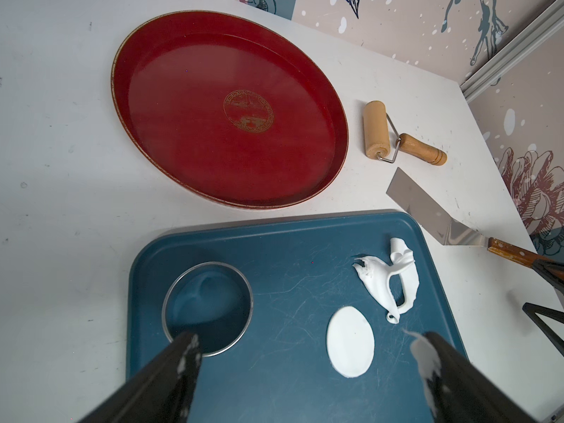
Getting the TCP in line with the blue tray @ 272,379 takes 0.038 metres to the left and 0.156 metres down.
Moving straight along its axis, the tool tip reaches the level of the wooden rolling pin @ 376,129 after 0.347 metres.
The left-right offset of the wooden rolling pin @ 376,129 with respect to the end effector is 0.108 metres to the right.
As shown by the wrist cam, the gripper reaches the wooden rolling pin @ 376,129 in aim by moving up.
